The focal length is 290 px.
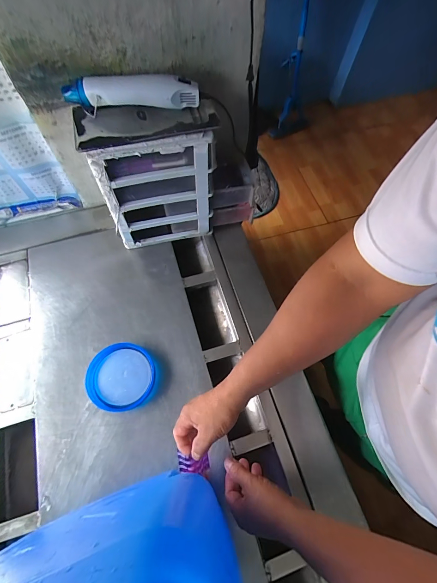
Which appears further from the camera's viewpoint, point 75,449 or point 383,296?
point 75,449

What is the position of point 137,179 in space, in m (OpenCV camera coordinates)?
(-0.144, -0.200, 0.510)

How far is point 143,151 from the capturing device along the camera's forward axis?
0.468m

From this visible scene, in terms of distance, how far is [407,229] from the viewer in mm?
233

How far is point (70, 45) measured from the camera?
44.3 cm

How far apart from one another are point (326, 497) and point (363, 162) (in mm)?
1475

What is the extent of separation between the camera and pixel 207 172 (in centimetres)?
54.1

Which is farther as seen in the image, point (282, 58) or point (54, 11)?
point (282, 58)

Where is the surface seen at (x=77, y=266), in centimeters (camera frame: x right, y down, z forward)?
(-32.0, -5.6, 65.3)

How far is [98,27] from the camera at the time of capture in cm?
43.8

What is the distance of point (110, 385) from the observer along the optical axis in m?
0.540

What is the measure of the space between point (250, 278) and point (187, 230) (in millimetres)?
187

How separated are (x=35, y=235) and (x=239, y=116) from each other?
1.830 ft

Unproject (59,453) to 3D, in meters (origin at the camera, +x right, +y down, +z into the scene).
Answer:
(-0.278, 0.283, 0.501)

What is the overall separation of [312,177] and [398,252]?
140.4cm

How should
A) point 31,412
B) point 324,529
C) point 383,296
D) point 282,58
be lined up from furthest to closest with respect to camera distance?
point 282,58 > point 31,412 > point 324,529 > point 383,296

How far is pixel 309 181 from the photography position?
1487 mm

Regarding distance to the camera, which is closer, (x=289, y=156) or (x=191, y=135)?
(x=191, y=135)

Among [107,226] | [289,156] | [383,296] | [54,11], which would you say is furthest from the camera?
[289,156]

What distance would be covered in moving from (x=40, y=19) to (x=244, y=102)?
1.257 feet

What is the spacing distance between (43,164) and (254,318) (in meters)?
0.561

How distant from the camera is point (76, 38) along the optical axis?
439mm

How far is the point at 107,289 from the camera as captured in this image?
24.66 inches
